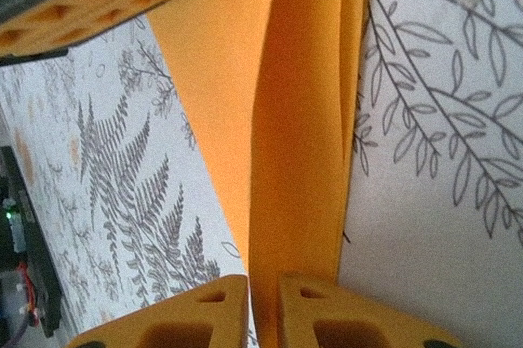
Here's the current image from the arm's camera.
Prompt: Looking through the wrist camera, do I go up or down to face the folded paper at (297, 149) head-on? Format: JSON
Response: {"value": "up"}

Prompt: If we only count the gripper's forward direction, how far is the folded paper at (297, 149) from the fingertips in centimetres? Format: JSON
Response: {"value_cm": 1.1}

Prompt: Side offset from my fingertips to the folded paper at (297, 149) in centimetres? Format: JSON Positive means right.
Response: {"right_cm": 0.7}

